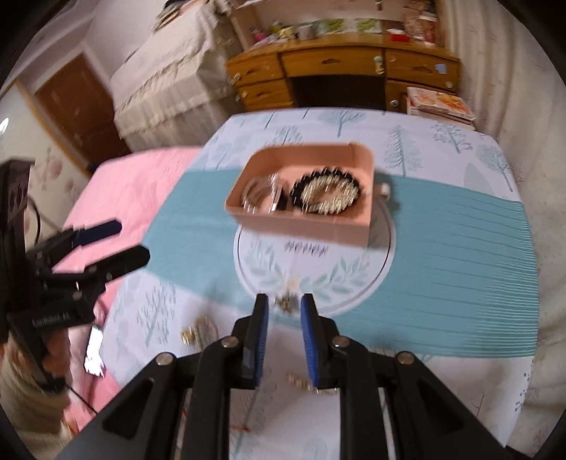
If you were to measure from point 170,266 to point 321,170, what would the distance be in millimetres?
276

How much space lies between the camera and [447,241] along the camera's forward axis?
0.676 ft

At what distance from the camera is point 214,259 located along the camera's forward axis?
28.8 centimetres

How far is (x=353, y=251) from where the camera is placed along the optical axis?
23.8cm

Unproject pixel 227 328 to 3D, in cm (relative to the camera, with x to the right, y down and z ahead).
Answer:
(-6.6, 9.9, 23.4)

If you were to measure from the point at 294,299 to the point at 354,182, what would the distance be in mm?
167

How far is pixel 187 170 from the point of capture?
432 millimetres

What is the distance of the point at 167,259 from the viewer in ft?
1.04

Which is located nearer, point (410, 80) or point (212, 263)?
point (212, 263)

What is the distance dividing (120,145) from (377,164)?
3.43 m

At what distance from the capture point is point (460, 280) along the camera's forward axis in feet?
0.59

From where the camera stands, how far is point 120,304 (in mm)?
304

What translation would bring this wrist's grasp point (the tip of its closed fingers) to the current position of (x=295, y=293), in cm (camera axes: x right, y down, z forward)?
(1.1, 1.8, 10.4)

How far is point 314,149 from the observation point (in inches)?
11.29

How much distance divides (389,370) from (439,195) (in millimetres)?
271

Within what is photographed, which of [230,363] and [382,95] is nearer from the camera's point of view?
[230,363]

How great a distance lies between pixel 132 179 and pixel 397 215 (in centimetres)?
107.9

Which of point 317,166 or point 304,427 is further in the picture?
point 317,166

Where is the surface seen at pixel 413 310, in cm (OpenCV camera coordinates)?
(13.3, 6.8, 18.7)

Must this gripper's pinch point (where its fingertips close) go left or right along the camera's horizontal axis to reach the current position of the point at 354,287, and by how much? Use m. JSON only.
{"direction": "right", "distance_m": 0.074}

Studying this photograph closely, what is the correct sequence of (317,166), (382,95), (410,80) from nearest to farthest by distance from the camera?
(317,166) → (410,80) → (382,95)

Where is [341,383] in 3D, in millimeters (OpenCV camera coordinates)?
(21, 50, 65)

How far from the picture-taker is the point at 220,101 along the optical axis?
3.556 ft

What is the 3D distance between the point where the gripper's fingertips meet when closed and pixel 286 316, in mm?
103

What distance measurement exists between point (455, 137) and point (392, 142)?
0.486 ft

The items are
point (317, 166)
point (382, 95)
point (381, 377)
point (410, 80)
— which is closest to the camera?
point (381, 377)

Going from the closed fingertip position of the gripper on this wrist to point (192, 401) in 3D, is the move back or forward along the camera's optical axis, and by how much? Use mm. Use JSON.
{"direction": "back", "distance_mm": 81}
